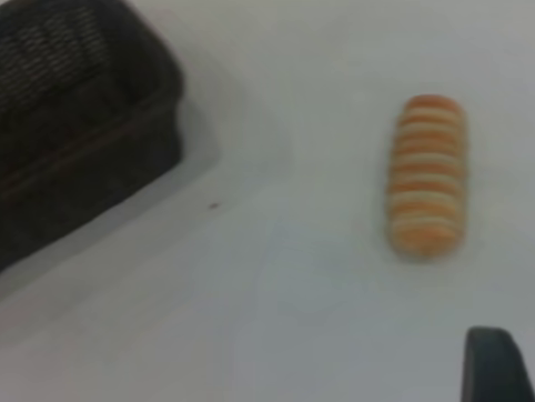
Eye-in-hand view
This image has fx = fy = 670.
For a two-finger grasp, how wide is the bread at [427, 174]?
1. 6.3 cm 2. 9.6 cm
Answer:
1.
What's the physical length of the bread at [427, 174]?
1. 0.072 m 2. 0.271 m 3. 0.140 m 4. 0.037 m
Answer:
3.
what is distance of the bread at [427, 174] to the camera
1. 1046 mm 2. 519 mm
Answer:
2.
